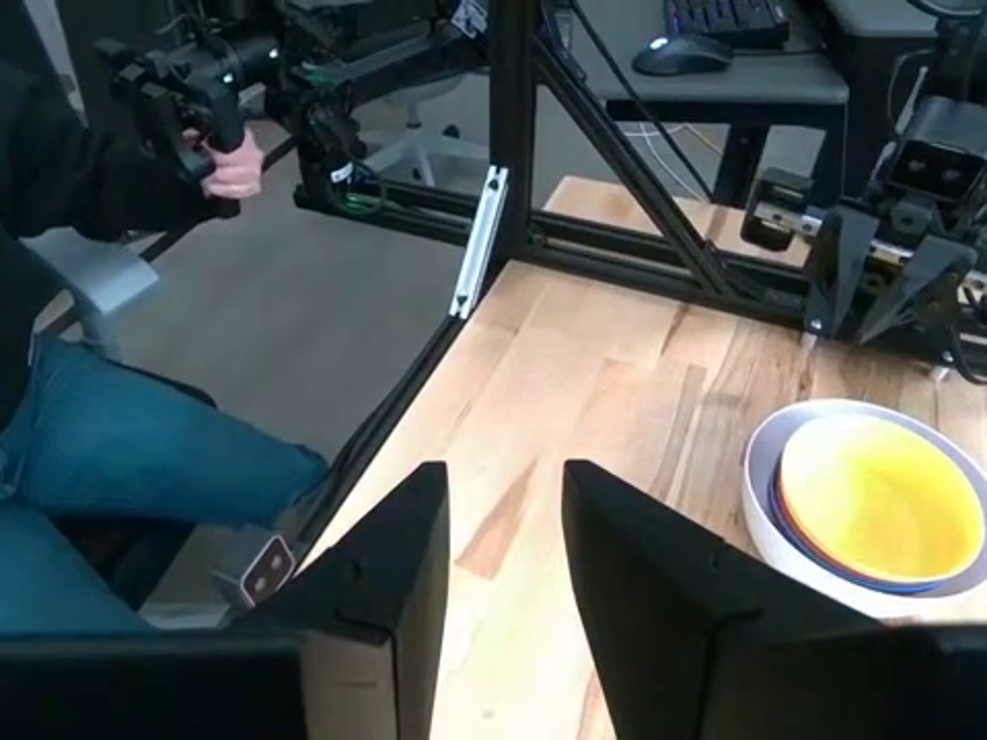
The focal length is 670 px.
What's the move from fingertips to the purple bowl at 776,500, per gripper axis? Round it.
0.22 meters to the right, 0.19 meters down and 0.30 meters forward
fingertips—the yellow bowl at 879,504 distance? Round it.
roughly 0.44 meters
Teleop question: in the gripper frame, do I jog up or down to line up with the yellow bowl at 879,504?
down
